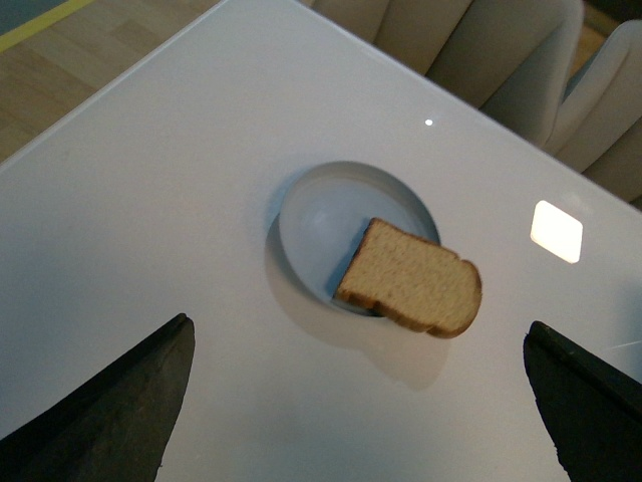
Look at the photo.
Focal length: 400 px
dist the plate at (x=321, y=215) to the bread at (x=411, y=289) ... 13.5cm
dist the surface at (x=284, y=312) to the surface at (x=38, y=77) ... 135.8cm
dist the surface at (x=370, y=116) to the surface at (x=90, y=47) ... 127.3cm
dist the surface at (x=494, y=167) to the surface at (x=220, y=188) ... 42.3cm
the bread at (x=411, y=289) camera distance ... 42.0cm
